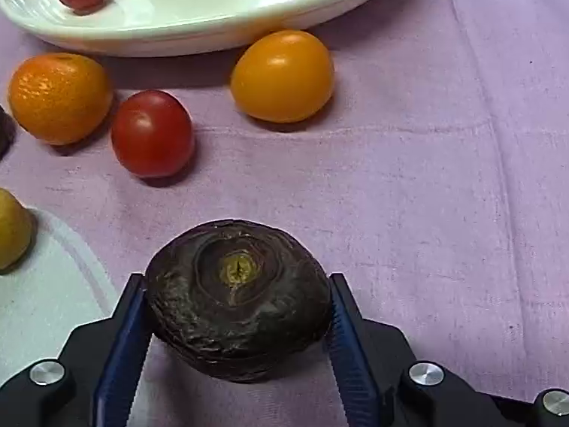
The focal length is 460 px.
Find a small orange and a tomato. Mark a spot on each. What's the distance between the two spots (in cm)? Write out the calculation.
Small orange: pixel (282, 77), depth ~ 16.0 cm
Tomato: pixel (152, 134), depth ~ 15.7 cm
Gap across the image ~ 4.9 cm
Depth gap = 16.0 - 15.7 = 0.3 cm
Straight-line distance = sqrt(gap across the image**2 + depth gap**2) = sqrt(4.9**2 + 0.3**2) = 4.9 cm
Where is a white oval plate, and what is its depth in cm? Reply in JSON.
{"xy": [160, 25], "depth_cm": 16.6}
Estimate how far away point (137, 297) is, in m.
0.110
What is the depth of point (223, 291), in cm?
10.8
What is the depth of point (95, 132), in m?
0.188
